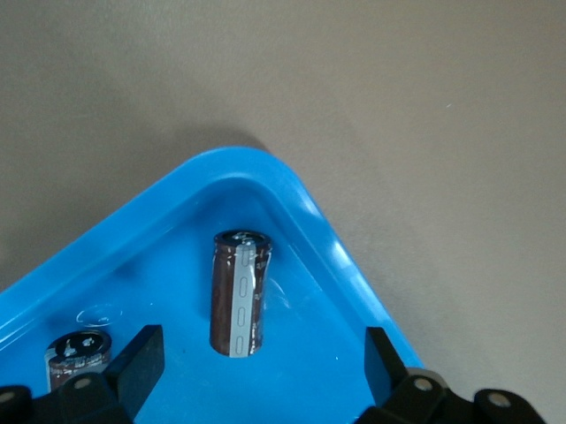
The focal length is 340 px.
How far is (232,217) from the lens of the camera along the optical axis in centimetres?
18.6

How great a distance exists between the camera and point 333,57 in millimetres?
174

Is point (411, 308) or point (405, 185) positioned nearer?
point (405, 185)

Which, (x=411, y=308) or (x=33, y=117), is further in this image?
(x=411, y=308)

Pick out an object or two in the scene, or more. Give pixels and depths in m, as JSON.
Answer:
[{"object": "brown capacitor", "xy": [240, 291], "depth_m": 0.166}]

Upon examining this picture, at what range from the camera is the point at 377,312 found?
0.178 meters

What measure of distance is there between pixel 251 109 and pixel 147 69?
0.053 metres

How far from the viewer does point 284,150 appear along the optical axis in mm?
183

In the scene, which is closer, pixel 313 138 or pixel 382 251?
pixel 313 138

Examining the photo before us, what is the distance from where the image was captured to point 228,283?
16.5cm

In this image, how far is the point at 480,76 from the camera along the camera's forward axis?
0.611 feet

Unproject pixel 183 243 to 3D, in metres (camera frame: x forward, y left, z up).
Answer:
(0.186, 0.055, -0.015)

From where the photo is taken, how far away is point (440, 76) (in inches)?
7.23

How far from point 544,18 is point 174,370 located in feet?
0.942

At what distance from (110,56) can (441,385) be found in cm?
19.1

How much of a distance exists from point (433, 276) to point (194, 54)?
7.36 inches

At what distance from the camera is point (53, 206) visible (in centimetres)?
17.4

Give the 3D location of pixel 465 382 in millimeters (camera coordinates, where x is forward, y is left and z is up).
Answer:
(242, -128, -119)
